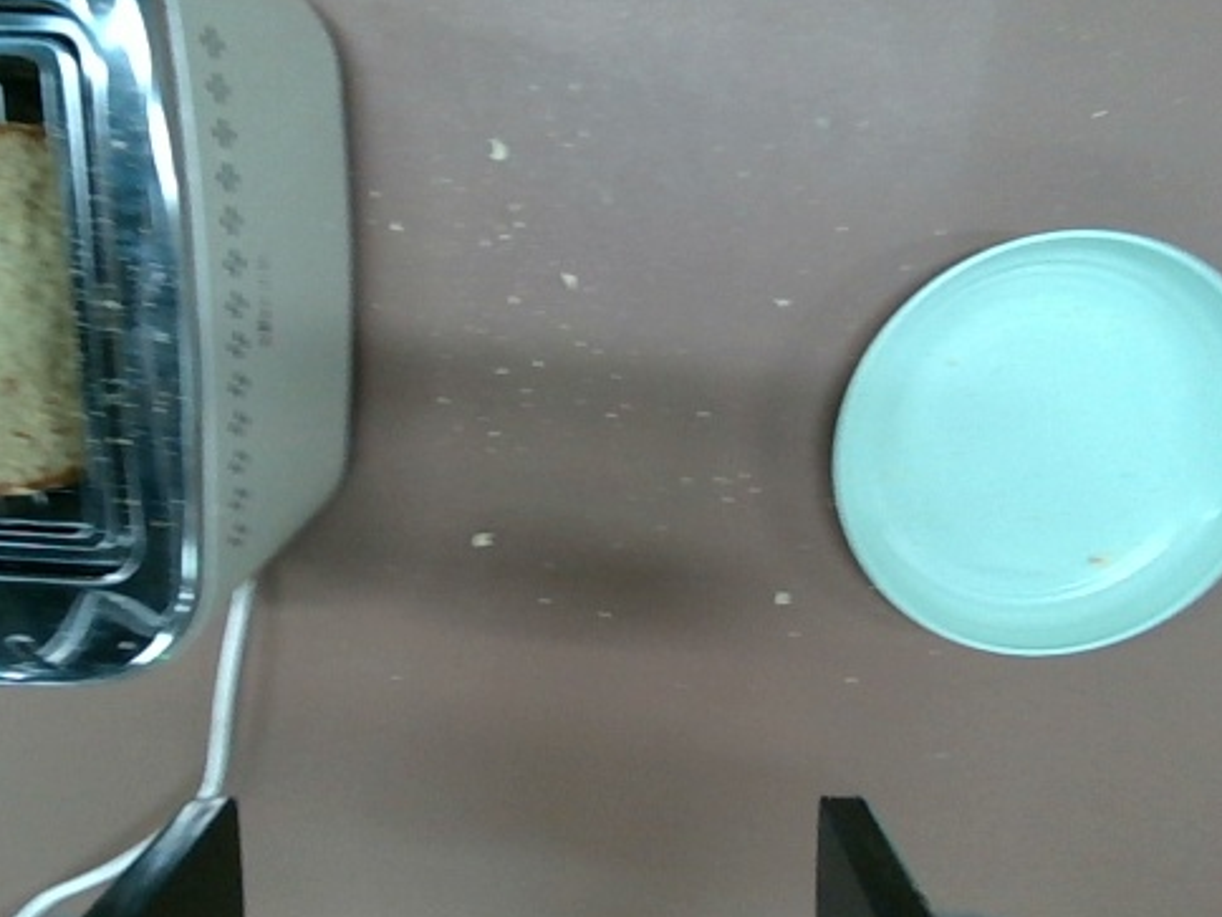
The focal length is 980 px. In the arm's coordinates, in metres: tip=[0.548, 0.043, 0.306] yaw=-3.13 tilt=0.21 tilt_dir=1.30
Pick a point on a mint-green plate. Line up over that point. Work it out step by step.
Mint-green plate: pixel (1061, 445)
Spot straight below the gripper: (609, 392)
Error right in the picture ≈ 0.214 m
Error up in the picture ≈ -0.027 m
Picture right, in the arm's axes = (cos(yaw), sin(yaw)) = (cos(-3.13), sin(-3.13)) = (-1.000, -0.012)
Picture up, in the arm's axes = (-sin(yaw), cos(yaw)) = (0.012, -1.000)
Move = error right · picture right + error up · picture up = 0.214 · (-1.000, -0.012) + (-0.027) · (0.012, -1.000) = (-0.214, 0.024) m
Goal = tip + move = (0.548, 0.043) + (-0.214, 0.024) = (0.334, 0.067) m
Distance to move = √((-0.214)² + 0.024²) = 0.215 m
Lined up already (within 0.02 m)? 0.215 ≥ 0.02, so no
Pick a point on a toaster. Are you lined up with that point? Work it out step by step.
Toaster: pixel (258, 339)
Spot straight below the gripper: (609, 392)
Error right in the picture ≈ -0.114 m
Error up in the picture ≈ 0.050 m
Picture right, in the arm's axes = (cos(yaw), sin(yaw)) = (cos(-3.13), sin(-3.13)) = (-1.000, -0.012)
Picture up, in the arm's axes = (-sin(yaw), cos(yaw)) = (0.012, -1.000)
Move = error right · picture right + error up · picture up = -0.114 · (-1.000, -0.012) + 0.050 · (0.012, -1.000) = (0.115, -0.049) m
Goal = tip + move = (0.548, 0.043) + (0.115, -0.049) = (0.663, -0.006) m
Distance to move = √(0.115² + (-0.049)²) = 0.125 m
Lined up (within 0.02 m)? 0.125 ≥ 0.02, so no
